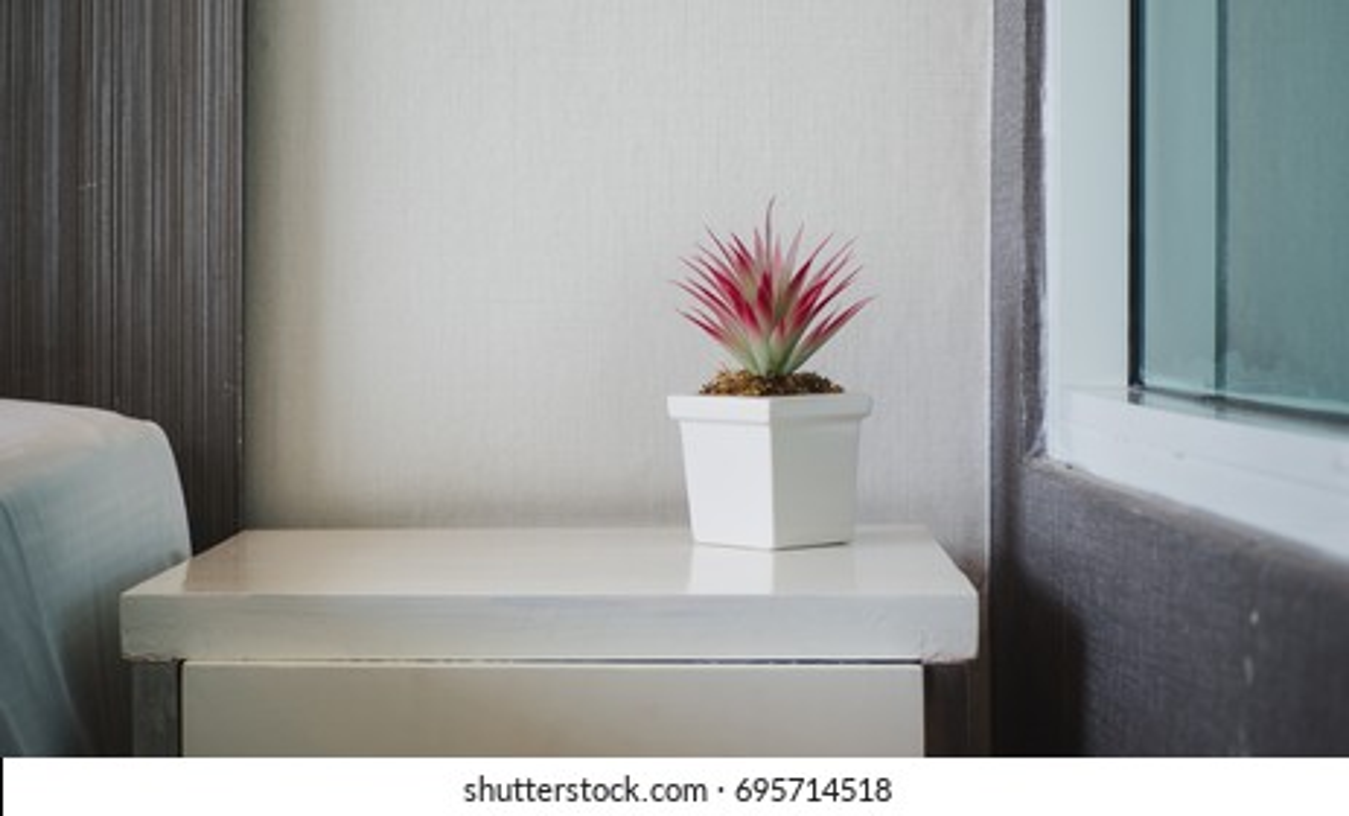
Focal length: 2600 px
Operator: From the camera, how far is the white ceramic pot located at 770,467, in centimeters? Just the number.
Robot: 151.9
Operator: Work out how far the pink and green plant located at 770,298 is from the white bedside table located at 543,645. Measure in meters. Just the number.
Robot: 0.272
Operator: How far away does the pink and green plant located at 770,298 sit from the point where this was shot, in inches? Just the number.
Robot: 60.5
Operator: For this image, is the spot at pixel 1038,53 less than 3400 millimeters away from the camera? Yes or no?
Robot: yes
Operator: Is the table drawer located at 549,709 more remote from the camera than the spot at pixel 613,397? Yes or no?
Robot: no
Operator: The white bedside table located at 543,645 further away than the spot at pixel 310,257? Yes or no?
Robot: no
